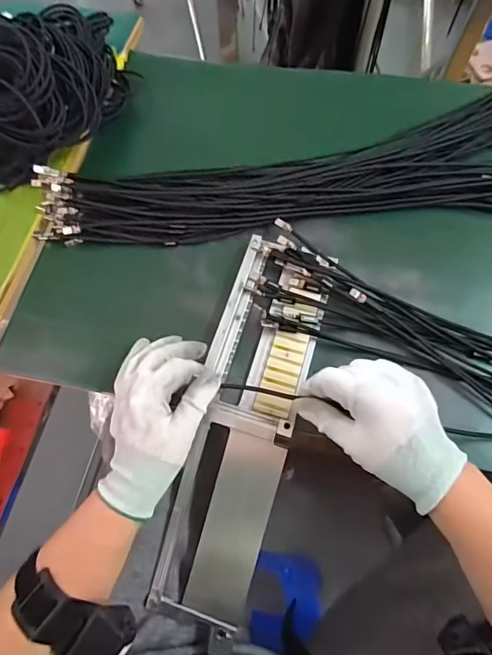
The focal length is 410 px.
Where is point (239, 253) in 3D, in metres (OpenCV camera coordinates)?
(-0.008, -0.086, 0.466)

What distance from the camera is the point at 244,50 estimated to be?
64.92 inches

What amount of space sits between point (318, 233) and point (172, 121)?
0.365 meters

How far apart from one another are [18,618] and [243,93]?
2.353 feet

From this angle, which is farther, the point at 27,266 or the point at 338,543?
the point at 338,543

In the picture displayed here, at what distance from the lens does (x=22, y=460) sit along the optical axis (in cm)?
71.4

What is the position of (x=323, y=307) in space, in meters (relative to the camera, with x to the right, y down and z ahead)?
(0.082, -0.022, 0.442)

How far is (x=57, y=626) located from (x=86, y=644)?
0.026m

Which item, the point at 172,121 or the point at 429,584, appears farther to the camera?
the point at 172,121

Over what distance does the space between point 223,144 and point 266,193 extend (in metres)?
0.290

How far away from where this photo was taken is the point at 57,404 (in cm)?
77.8

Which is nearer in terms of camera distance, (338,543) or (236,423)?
(236,423)

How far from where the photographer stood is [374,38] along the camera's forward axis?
2.647ft

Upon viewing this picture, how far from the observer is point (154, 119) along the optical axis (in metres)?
0.658

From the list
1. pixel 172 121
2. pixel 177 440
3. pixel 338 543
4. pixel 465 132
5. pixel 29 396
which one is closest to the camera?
pixel 177 440

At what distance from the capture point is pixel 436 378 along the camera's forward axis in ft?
1.333

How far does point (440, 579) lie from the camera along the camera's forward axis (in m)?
0.378

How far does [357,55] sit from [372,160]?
0.494 metres

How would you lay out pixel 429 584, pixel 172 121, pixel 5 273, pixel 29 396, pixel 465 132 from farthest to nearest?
pixel 29 396, pixel 172 121, pixel 465 132, pixel 5 273, pixel 429 584

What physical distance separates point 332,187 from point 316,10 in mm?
616

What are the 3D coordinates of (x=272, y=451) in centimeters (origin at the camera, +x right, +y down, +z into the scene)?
(2.4, 11.5, 38.3)

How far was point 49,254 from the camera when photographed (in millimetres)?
475

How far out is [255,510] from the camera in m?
0.383
